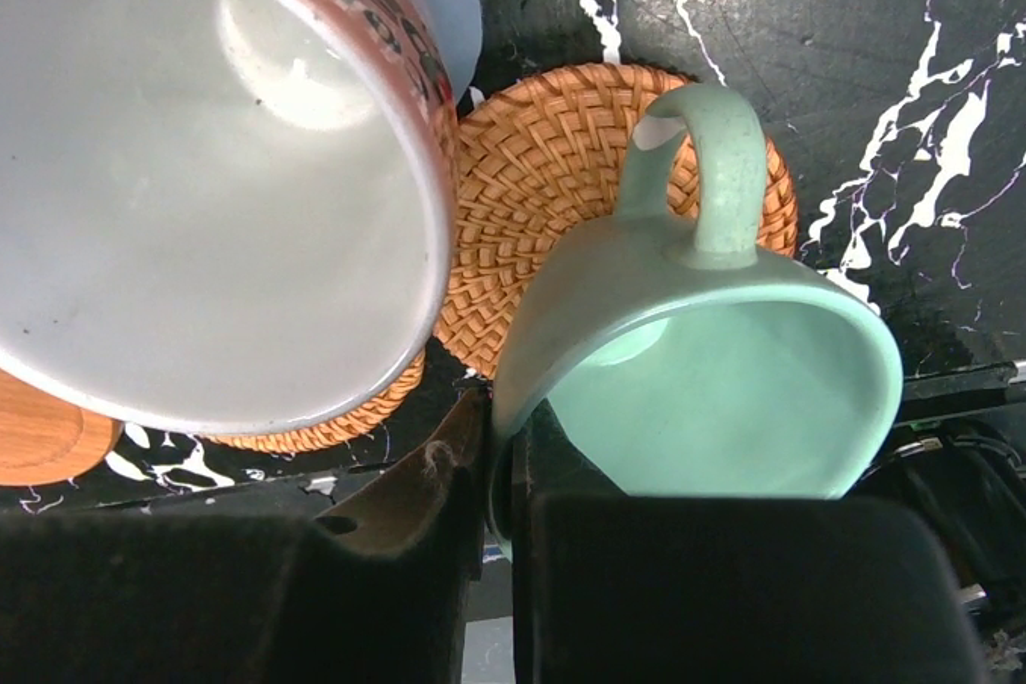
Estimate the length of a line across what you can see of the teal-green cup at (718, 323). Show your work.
Real span: about 7.8 cm
Edges: (570, 232), (889, 429)
Span in pixels = sqrt((889 - 570)^2 + (429 - 232)^2) = 375 px
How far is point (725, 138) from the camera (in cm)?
10.0
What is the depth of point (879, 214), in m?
0.183
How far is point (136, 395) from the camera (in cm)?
9.1
